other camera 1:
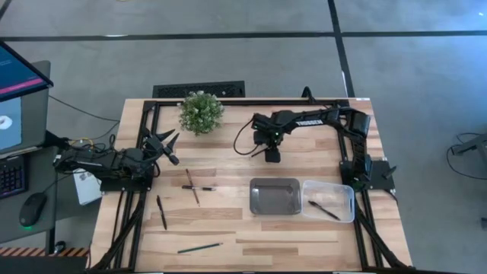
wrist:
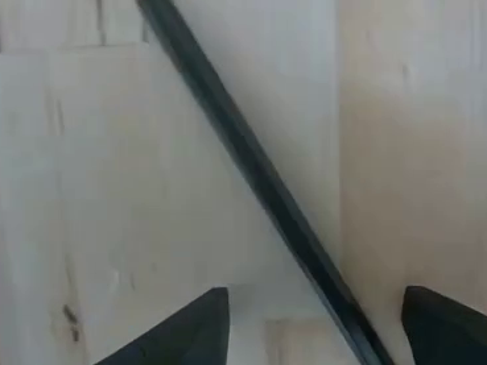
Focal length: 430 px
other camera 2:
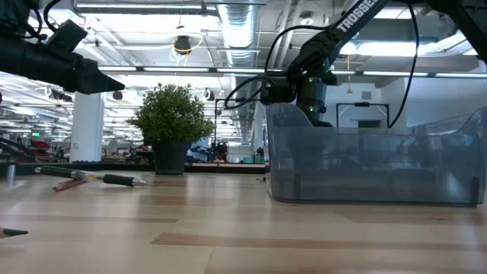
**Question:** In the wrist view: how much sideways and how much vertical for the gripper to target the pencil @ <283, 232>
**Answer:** Slide 0.009 m to the left and 0.018 m up.

